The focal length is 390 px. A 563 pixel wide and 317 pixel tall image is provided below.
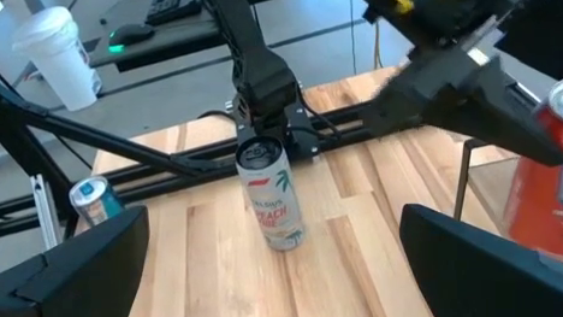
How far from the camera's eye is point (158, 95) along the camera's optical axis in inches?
100.09

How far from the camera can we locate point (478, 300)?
0.08 meters

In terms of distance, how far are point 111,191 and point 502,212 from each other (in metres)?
0.43

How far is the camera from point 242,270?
19.94 inches

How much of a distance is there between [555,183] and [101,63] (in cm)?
96.1

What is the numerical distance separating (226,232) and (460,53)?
41.5 cm

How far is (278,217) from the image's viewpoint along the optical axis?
468 mm

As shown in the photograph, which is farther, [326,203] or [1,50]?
[1,50]

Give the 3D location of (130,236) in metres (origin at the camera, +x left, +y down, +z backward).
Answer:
(0.036, 0.018, -0.089)

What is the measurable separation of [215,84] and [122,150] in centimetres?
199.6

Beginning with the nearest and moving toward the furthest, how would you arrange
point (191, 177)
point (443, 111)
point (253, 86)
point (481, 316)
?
point (481, 316), point (443, 111), point (253, 86), point (191, 177)

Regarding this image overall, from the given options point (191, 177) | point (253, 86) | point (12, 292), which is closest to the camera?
point (12, 292)

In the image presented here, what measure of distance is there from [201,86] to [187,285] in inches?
84.74

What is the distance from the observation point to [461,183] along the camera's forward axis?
38.2 cm

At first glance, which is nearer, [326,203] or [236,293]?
[236,293]

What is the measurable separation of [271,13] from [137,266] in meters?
3.19

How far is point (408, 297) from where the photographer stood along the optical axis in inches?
17.54

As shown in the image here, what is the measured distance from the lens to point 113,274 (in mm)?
80

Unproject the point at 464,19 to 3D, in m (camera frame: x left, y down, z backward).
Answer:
(-0.104, -0.079, -0.231)

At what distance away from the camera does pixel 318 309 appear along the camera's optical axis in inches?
17.84

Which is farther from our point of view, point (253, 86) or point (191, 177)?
point (191, 177)

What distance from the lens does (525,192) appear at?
0.915 ft

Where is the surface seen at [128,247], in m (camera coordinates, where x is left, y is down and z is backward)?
(0.036, 0.021, -0.088)
